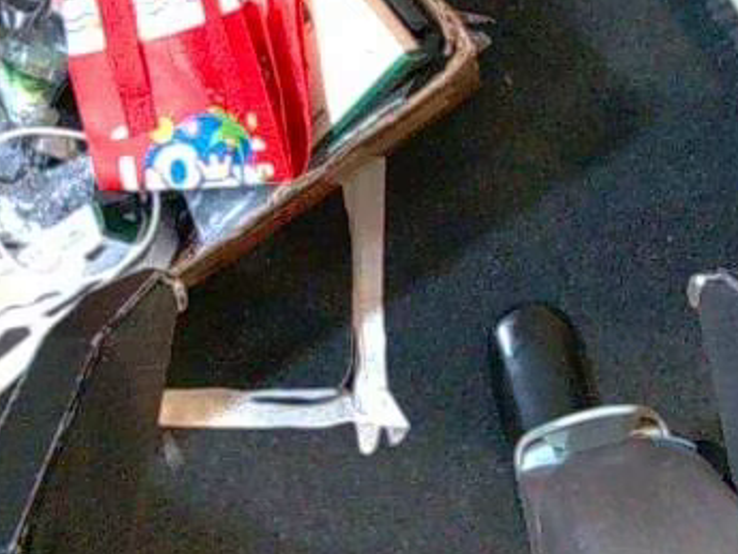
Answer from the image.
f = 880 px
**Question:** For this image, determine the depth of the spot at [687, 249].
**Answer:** 63.0 centimetres

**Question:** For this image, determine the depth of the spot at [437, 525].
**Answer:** 68.1 centimetres

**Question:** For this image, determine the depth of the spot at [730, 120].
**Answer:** 61.7 centimetres

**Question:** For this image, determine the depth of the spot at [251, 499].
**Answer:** 70.5 centimetres

